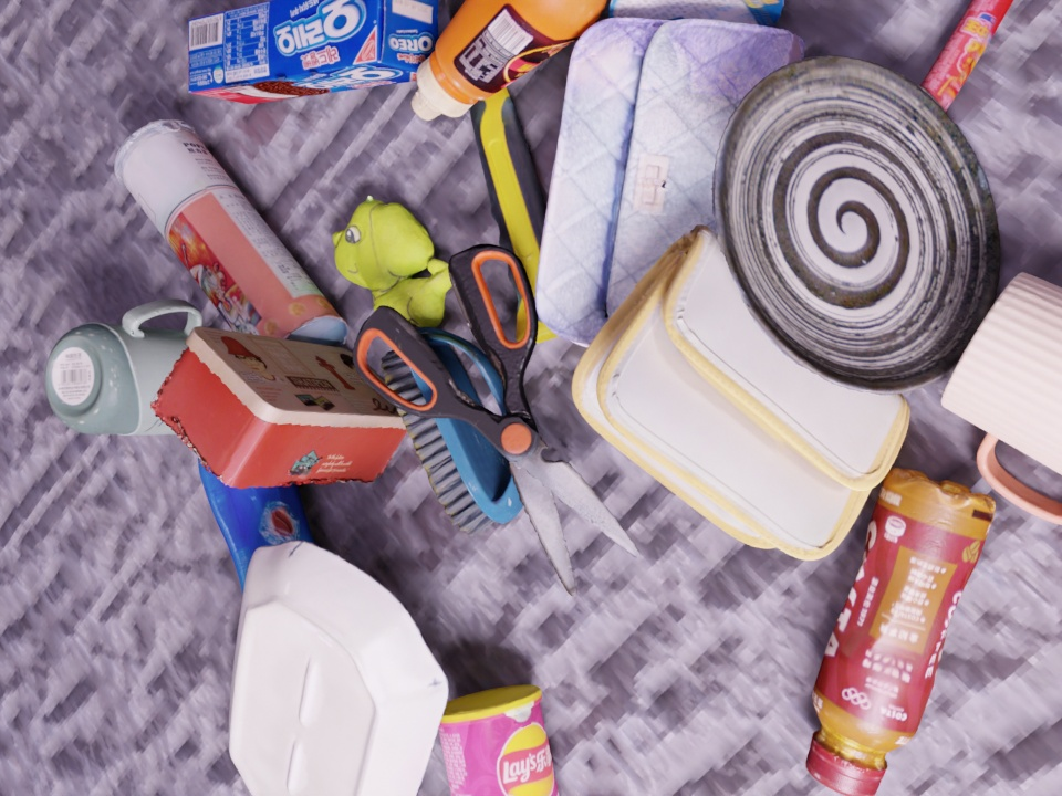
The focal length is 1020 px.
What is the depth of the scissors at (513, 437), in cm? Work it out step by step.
Opposite edges: (459, 251), (637, 553)
Real size parallel to the image plane ≈ 21.8 cm
Size in the image = √((637 - 459)² + (553 - 251)²) = 351 px
Depth = focal length · real size / size in the image = 1020 · 21.8 / 351 = 63.4 cm
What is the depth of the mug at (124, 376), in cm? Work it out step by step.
Opposite edges: (54, 412), (199, 311)
Real size parallel to the image plane ≈ 13.3 cm
Size in the image = √((199 - 54)² + (412 - 311)²) = 177 px
Depth = focal length · real size / size in the image = 1020 · 13.3 / 177 = 76.6 cm
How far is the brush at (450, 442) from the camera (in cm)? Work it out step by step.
Opposite edges: (439, 329), (473, 532)
Real size parallel to the image plane ≈ 13.5 cm
Size in the image = √((473 - 439)² + (532 - 329)²) = 206 px
Depth = focal length · real size / size in the image = 1020 · 13.5 / 206 = 66.8 cm
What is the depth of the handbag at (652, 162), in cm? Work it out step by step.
Opposite edges: (721, 20), (555, 334)
Real size parallel to the image plane ≈ 20.7 cm
Size in the image = √((721 - 555)² + (334 - 20)²) = 355 px
Depth = focal length · real size / size in the image = 1020 · 20.7 / 355 = 59.5 cm
